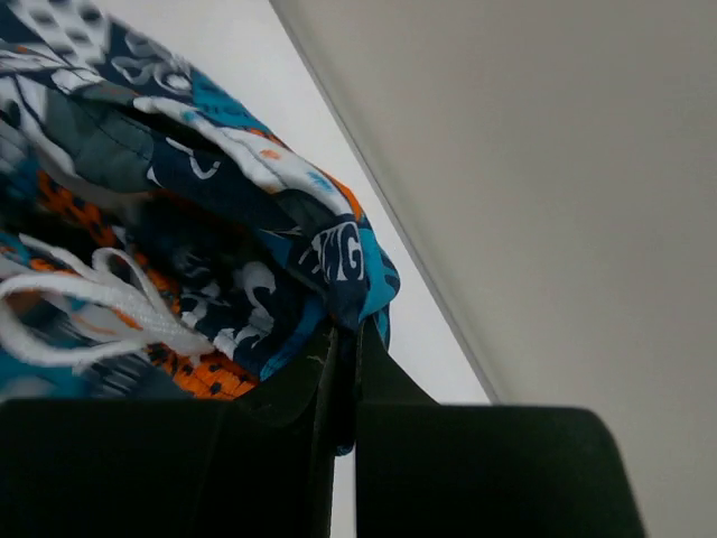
Is the point at (685, 383) in excess of 110 cm from the lens? Yes or no?
Answer:
No
Tell me which of the point at (699, 279) and the point at (313, 108) is more distant from the lens. Tell me briefly.
Answer:
That would be the point at (313, 108).
Which one is more distant from the lens: the point at (611, 224) or the point at (318, 19)? Tell me briefly.
Answer:
That's the point at (318, 19).
From the viewpoint of this shot, is the point at (515, 382) under 40 cm away? Yes or no?
Answer:
No
Checking: how far is the point at (685, 383) from the point at (611, 224)? Tell me briefly.
Answer:
My estimate is 20.9 cm.
